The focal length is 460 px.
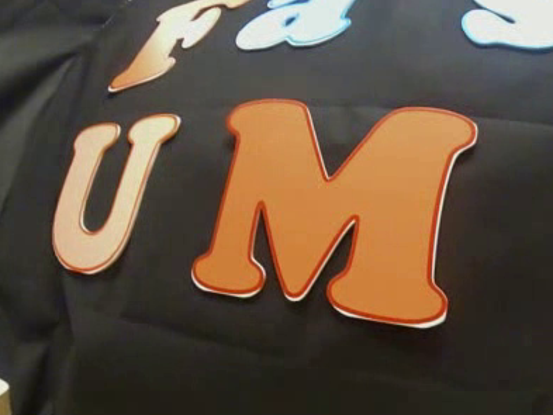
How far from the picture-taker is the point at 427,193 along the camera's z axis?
1.878ft

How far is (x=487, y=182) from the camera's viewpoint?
54.8 centimetres

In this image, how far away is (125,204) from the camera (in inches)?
30.39

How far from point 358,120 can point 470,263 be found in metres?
0.289

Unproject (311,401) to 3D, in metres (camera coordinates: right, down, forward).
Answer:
(0.032, 0.295, 0.569)

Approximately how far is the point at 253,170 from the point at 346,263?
21.6cm

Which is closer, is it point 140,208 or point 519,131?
point 519,131

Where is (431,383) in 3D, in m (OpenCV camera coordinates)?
(0.189, 0.256, 0.511)

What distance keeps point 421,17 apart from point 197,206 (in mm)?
496

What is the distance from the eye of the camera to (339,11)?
77.1 cm

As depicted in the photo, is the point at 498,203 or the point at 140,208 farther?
the point at 140,208

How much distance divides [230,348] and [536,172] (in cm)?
51.1

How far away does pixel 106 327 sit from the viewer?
28.39 inches

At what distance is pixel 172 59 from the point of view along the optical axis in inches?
34.72

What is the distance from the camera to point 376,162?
611 millimetres

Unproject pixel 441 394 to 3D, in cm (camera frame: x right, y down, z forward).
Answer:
(20.0, 27.4, 50.4)

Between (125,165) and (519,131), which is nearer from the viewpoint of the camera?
(519,131)

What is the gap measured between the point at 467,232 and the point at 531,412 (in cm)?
28.9

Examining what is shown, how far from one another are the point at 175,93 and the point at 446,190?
551 mm

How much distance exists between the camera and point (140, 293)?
2.295 ft

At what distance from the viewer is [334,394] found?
559mm
